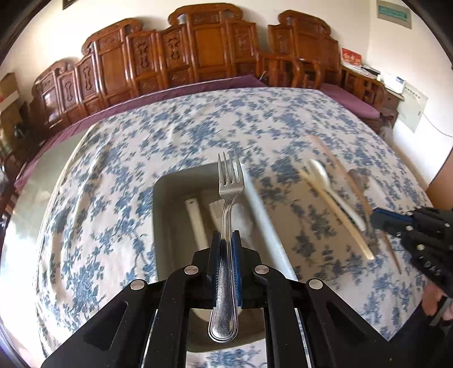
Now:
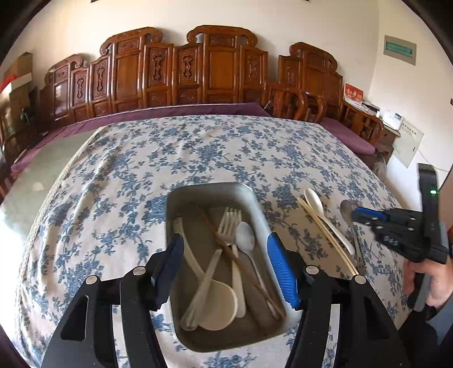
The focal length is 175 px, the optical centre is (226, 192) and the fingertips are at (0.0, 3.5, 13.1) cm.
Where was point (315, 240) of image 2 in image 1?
[321, 216]
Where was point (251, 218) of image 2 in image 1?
[248, 200]
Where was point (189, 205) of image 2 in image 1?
[181, 190]
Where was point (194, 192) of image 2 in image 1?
[183, 178]
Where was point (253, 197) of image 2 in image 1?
[246, 175]
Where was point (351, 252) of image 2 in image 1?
[362, 228]
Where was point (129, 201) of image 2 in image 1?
[123, 195]
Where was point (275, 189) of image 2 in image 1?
[274, 162]
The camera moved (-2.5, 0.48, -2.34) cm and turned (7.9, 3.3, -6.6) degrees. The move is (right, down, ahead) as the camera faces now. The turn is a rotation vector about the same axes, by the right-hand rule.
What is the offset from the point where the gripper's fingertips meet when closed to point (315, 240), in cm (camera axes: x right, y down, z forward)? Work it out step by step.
In image 1: (321, 216)
Lens distortion: too large to triangulate
Depth ~ 25.5 cm
Right of the camera ~ 14.8 cm
Down from the camera ~ 7.9 cm
Offset = (right, down, depth) - fingertips = (14.8, 7.9, 25.5) - (0.0, 3.5, 13.1) = (14.8, 4.4, 12.4) cm
Between the fingers? no
